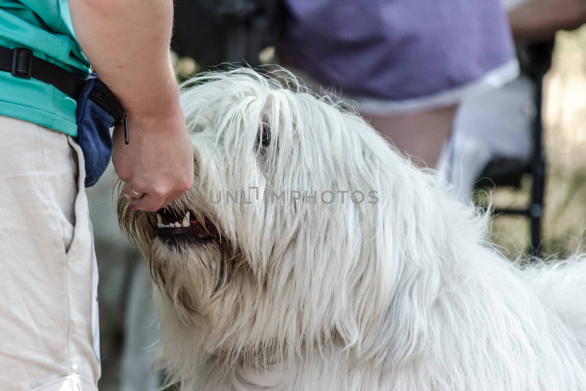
The z-distance from the camera to the navy blue cloth pouch is 1.18 m.
distance from the navy blue cloth pouch located at (96, 126) to the spot at pixel (313, 168) is roughly 0.34 m
Looking at the spot at pixel (470, 292) and the spot at pixel (30, 140), the one further back is the spot at pixel (470, 292).
From the look of it, the spot at pixel (334, 276) is 1.36 m from the camera.
